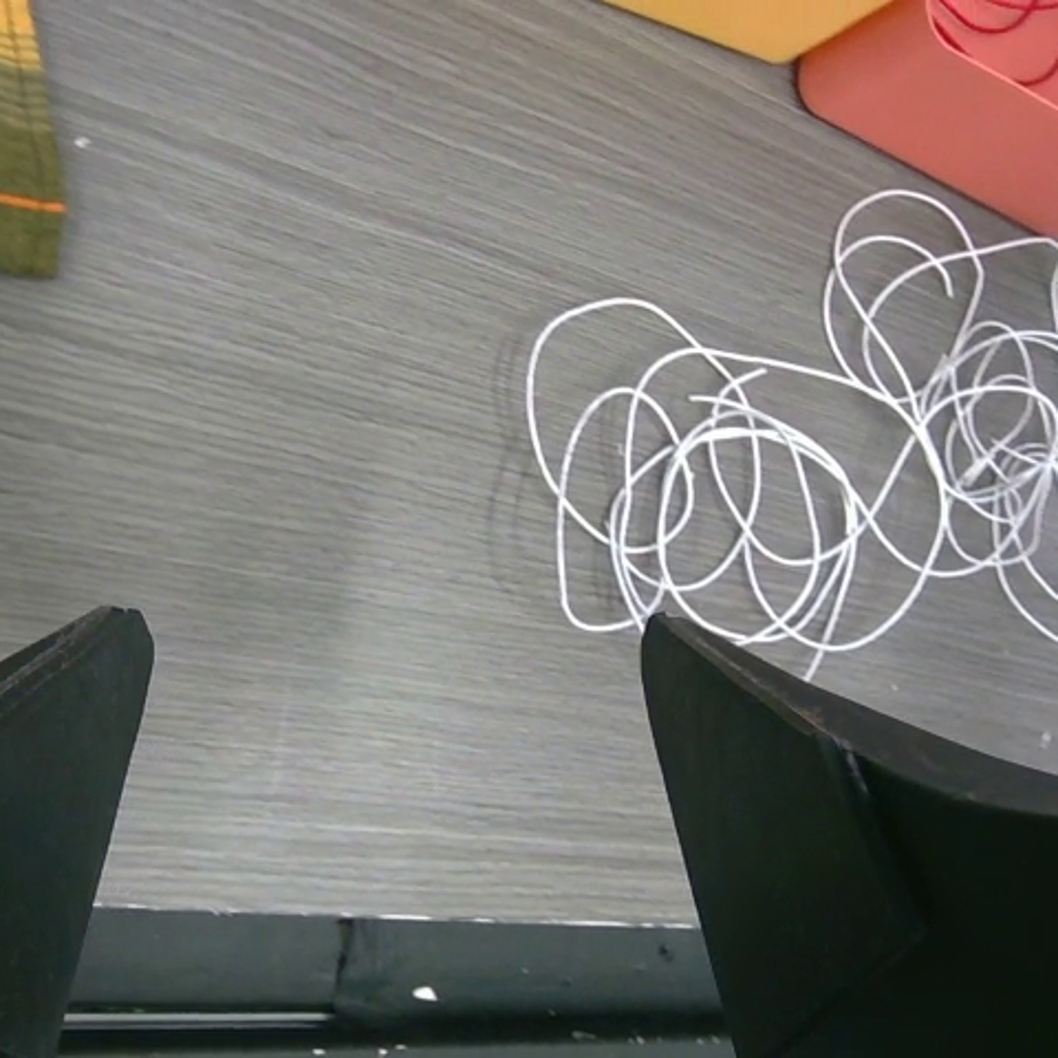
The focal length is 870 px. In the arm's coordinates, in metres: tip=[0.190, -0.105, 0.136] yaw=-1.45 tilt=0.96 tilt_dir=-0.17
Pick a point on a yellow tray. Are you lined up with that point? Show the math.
Yellow tray: pixel (774, 31)
Where the gripper would land if it went straight down: (238, 602)
Error right in the picture ≈ 0.193 m
Error up in the picture ≈ 0.210 m
Picture right, in the arm's axes = (cos(yaw), sin(yaw)) = (cos(-1.45), sin(-1.45)) = (0.121, -0.993)
Picture up, in the arm's axes = (-sin(yaw), cos(yaw)) = (0.993, 0.121)
Move = error right × picture right + error up × picture up = 0.193 × (0.121, -0.993) + 0.210 × (0.993, 0.121) = (0.232, -0.166) m
Target = tip + move = (0.190, -0.105) + (0.232, -0.166) = (0.422, -0.271) m
Distance to move = √(0.232² + (-0.166)²) = 0.285 m
Lined up (within 0.02 m)? 0.285 ≥ 0.02, so no
